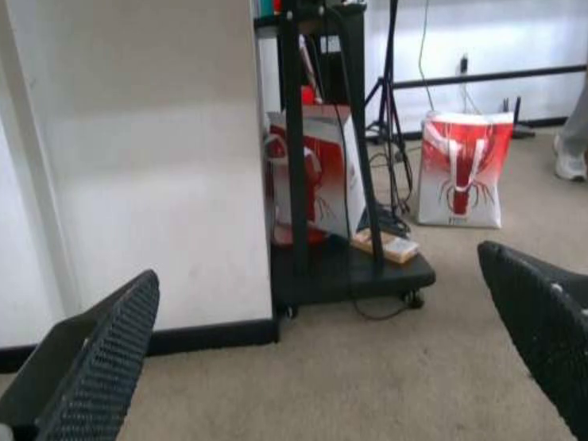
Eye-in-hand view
**Question:** I'm checking: the surface at <498, 387> further than 40 cm from the camera? Return a boolean.
**Answer:** true

**Question:** Judging from the image, how far is the surface at <63, 429> from the surface at <127, 87> (cm)?
**Answer:** 76.4 cm

**Question:** Would the surface at <203, 39> be more than 100 cm from the camera in this shot? Return a boolean.
**Answer:** false

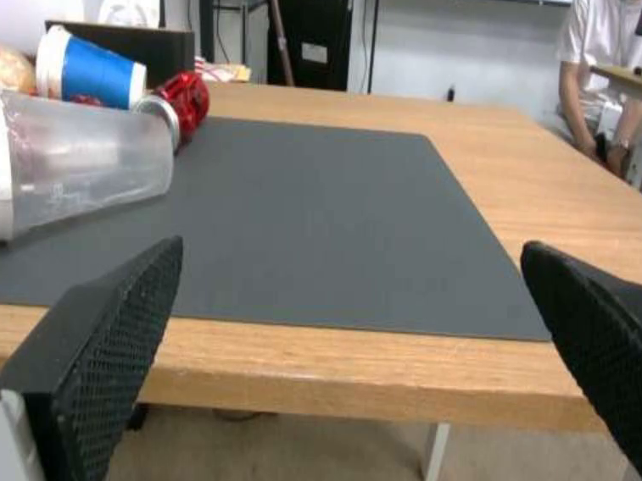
**Question:** I'm checking: the surface at <478, 310> further than 12 cm from the camera? Return a boolean.
**Answer:** true

**Question:** Judging from the image, how far is the surface at <248, 238> from the surface at <288, 40> (cm)?
**Answer:** 247.4 cm

**Question:** Would the surface at <354, 212> be more than 15 cm from the camera in this shot? Return a boolean.
**Answer:** true

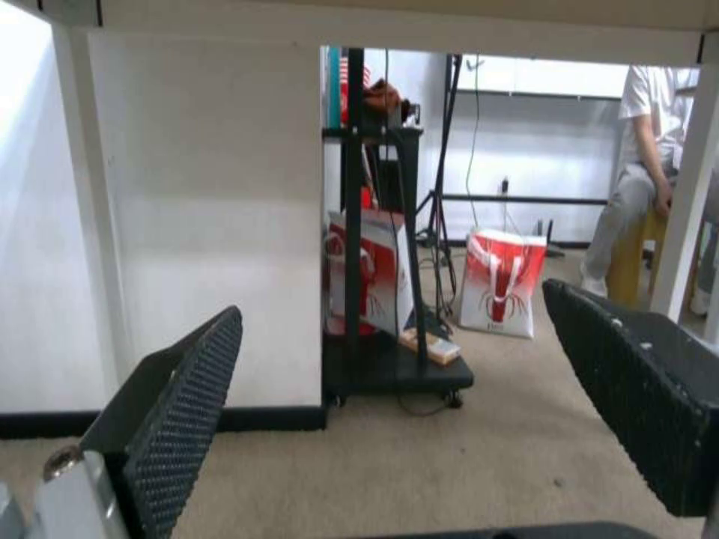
**Question:** I'm checking: the surface at <103, 90> further than 60 cm from the camera? Return a boolean.
**Answer:** true

**Question:** Judging from the image, how far is the surface at <553, 104> from the surface at <360, 388> (cm)?
**Answer:** 266.2 cm

**Question:** Would the surface at <360, 388> be more than 40 cm from the camera in this shot? Return a boolean.
**Answer:** true

